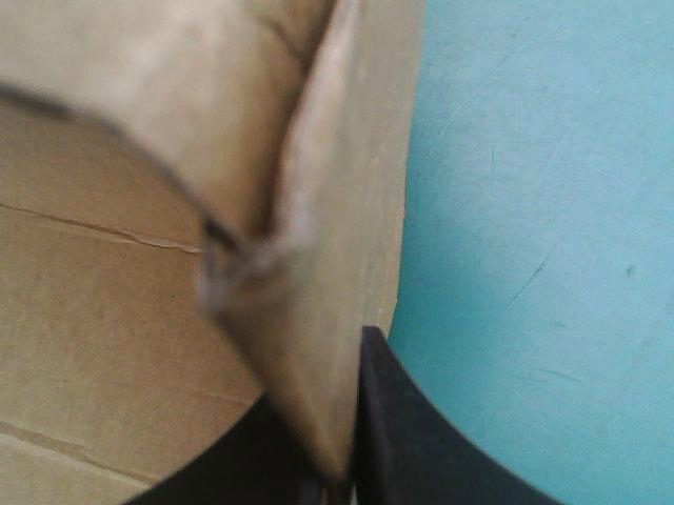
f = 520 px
* **the spot at x=642, y=64 depth:** 23.0 cm
* **camera depth of the spot at x=462, y=116:** 24.4 cm
* **the spot at x=568, y=296 distance from lens:** 23.3 cm
* **Euclidean the spot at x=642, y=64–the spot at x=467, y=433:** 18.2 cm
* **distance from camera to the spot at x=296, y=450:** 7.1 cm
